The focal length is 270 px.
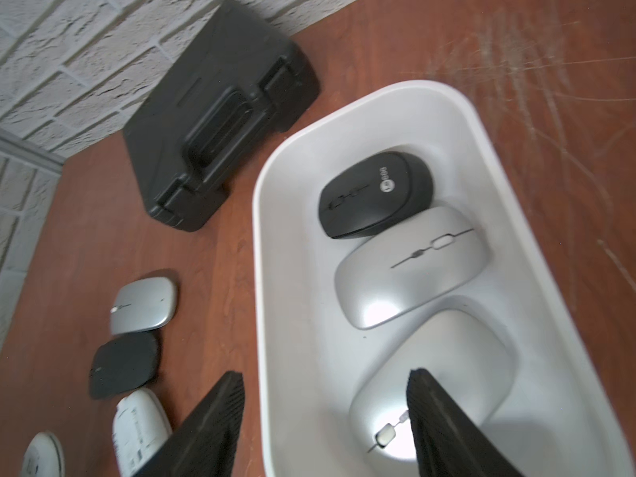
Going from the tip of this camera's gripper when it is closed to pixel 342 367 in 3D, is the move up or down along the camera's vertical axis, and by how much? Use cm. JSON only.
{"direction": "down", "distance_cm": 4.4}

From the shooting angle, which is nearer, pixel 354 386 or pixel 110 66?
pixel 354 386

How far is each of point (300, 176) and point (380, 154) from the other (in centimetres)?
7.3

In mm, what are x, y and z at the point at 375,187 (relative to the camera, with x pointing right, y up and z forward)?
(45, 38, 209)

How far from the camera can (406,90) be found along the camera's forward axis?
0.185 m

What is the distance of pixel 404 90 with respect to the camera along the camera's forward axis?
0.186 metres

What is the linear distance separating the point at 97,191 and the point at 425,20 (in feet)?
1.908

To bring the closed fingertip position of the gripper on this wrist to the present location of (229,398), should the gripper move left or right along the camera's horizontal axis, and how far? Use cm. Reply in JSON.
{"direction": "left", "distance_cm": 3.0}

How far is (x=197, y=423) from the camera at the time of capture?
0.070 m

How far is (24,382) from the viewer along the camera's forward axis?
0.422 meters

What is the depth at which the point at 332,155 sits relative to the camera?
0.236 metres

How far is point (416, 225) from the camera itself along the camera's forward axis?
192 mm

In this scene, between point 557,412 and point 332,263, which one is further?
point 332,263

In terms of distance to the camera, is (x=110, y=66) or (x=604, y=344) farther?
(x=110, y=66)

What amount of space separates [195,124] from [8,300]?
64.1cm

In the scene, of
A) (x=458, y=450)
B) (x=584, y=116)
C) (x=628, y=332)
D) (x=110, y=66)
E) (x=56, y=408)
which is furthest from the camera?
(x=110, y=66)

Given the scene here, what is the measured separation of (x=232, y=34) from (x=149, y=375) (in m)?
0.369

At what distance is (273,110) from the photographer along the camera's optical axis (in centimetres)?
28.5

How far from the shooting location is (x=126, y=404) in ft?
0.899

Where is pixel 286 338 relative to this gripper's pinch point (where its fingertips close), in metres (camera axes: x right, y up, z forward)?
(-0.026, -0.018, 0.097)

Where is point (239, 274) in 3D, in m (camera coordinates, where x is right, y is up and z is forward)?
(-0.083, -0.035, 0.287)

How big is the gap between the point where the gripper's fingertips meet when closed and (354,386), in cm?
12.1

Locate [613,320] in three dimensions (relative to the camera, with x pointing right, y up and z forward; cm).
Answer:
(17.1, -4.4, 14.9)

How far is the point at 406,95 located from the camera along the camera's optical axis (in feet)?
0.617

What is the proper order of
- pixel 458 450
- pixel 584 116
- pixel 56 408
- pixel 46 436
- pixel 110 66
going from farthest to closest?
pixel 110 66 → pixel 56 408 → pixel 46 436 → pixel 584 116 → pixel 458 450

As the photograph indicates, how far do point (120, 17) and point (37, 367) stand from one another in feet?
1.634

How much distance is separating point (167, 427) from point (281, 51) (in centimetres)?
35.8
